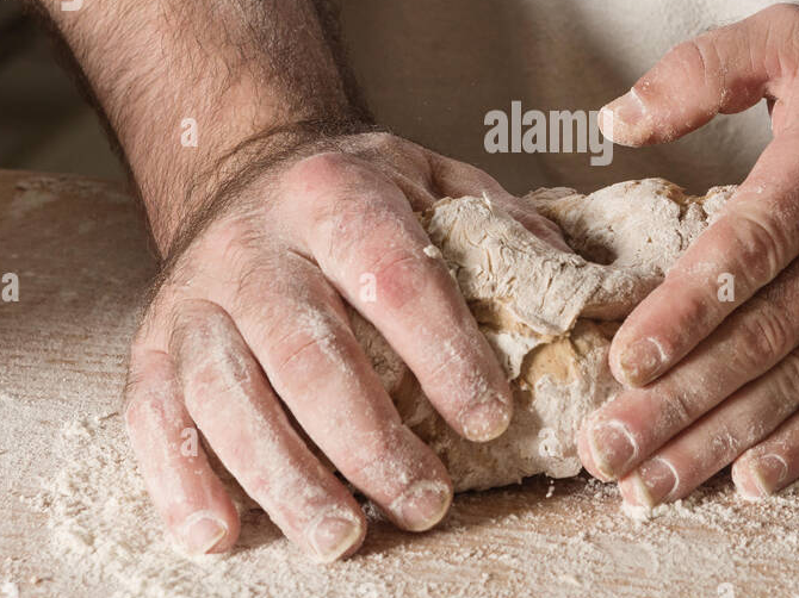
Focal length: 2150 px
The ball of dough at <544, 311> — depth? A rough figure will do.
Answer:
~73 cm
